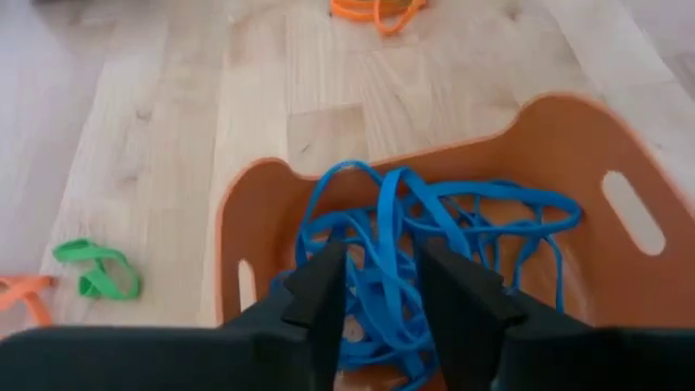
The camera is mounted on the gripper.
lateral/vertical alignment correction for the orange basket near [565, 141]
Reply in plain English.
Slide 80mm to the right and 28mm up.
How much distance separates the camera from the orange basket near [565, 141]? Reply in plain English.
Its depth is about 146mm.
